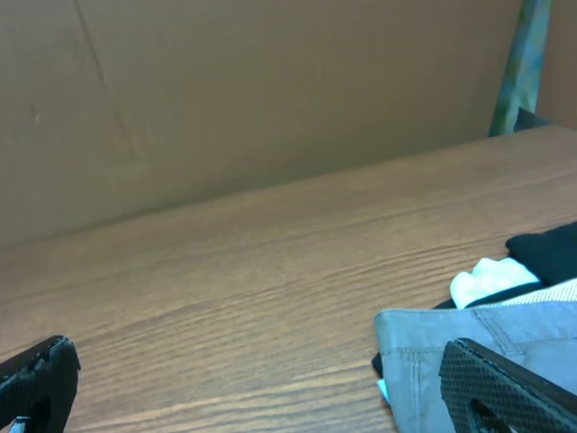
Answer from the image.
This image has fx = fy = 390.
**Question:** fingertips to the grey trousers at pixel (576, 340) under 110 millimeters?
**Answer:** No.

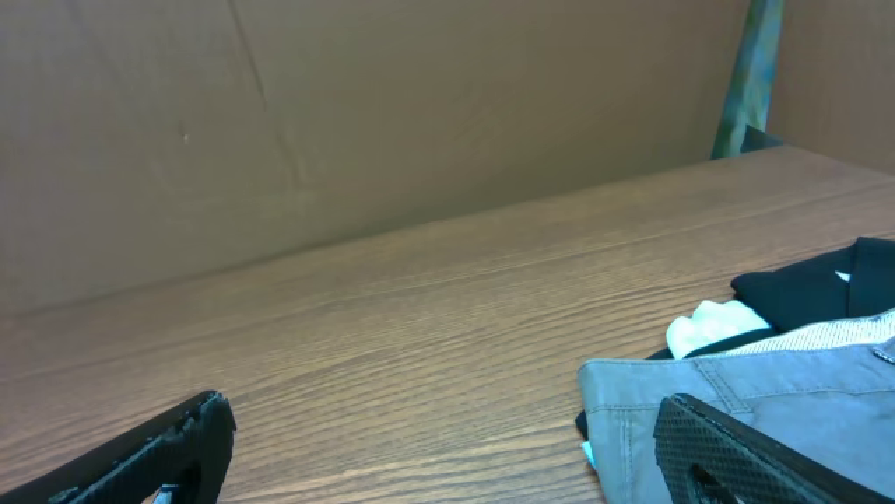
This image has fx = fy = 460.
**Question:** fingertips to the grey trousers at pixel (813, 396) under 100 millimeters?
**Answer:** No.

